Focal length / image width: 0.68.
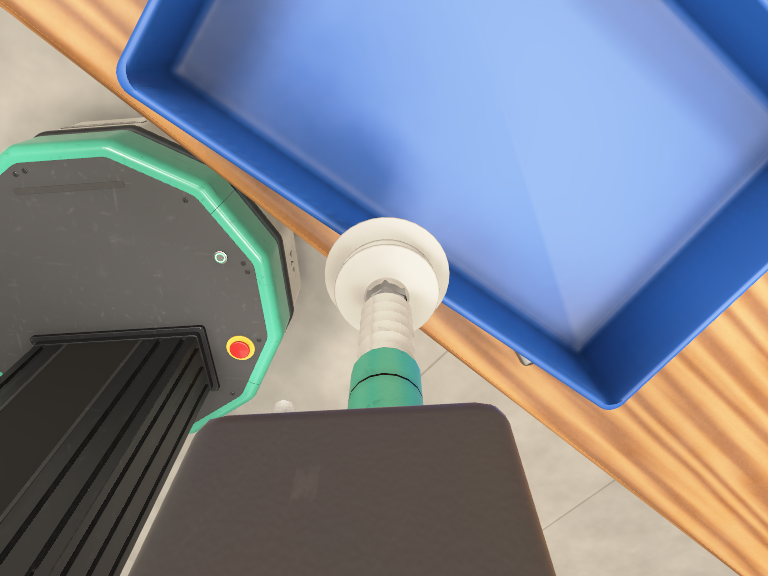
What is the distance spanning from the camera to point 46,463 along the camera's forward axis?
2.029 feet

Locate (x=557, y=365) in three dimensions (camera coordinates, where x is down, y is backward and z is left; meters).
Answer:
(0.037, -0.253, -0.083)

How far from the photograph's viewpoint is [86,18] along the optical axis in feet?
0.784

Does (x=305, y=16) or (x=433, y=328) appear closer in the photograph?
(x=305, y=16)

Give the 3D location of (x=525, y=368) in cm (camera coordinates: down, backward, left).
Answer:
(4.9, -32.2, -8.6)

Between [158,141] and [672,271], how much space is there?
78.3 centimetres

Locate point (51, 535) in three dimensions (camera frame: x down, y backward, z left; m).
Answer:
(0.247, -0.528, 0.332)

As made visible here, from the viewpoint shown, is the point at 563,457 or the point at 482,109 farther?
the point at 563,457

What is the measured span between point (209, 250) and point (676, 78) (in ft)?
2.312

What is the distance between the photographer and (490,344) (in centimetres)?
31.4

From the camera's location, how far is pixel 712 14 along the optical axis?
21.4 centimetres

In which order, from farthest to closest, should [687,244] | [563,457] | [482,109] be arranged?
[563,457], [687,244], [482,109]

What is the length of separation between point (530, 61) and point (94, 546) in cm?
61.8

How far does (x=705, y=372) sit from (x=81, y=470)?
0.632 meters

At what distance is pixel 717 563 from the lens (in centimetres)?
150.3

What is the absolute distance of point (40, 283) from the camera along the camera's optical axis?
843 millimetres

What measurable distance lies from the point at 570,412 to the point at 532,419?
99.9cm

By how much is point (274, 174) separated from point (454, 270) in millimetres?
108

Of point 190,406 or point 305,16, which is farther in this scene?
point 190,406

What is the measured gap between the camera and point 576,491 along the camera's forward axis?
1.381 m

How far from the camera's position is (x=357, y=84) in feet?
0.775

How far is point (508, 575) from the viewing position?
0.117 feet

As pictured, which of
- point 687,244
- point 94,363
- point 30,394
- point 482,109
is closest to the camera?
point 482,109
